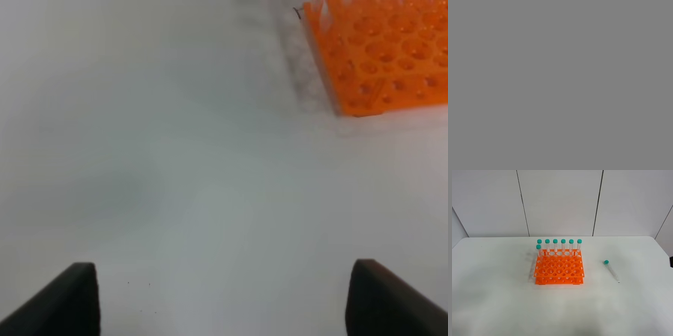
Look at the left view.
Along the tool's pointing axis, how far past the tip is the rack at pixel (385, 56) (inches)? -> approximately 12.6 in
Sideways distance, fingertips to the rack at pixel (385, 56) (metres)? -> 0.153 m to the right
